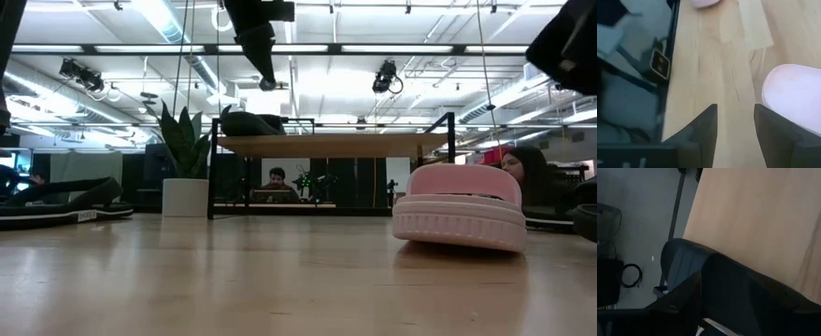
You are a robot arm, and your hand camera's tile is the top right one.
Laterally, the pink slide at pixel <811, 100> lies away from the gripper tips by 4.1 inches right.
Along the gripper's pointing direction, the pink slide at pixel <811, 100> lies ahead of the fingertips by 3.5 inches.
